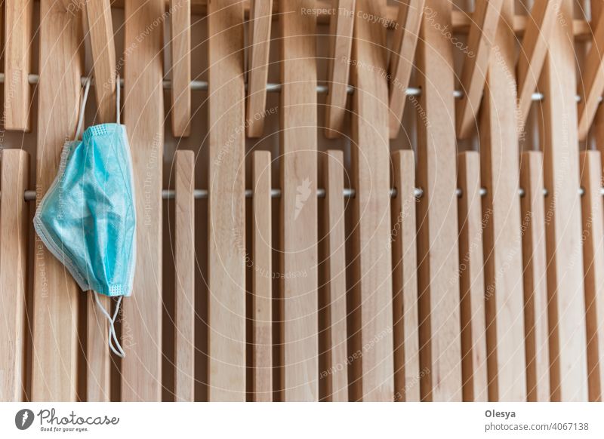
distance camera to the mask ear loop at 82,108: 880 mm
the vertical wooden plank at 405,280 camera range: 919 mm
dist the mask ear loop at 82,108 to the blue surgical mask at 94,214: 111 mm
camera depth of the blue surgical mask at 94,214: 851 mm
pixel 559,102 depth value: 956 mm
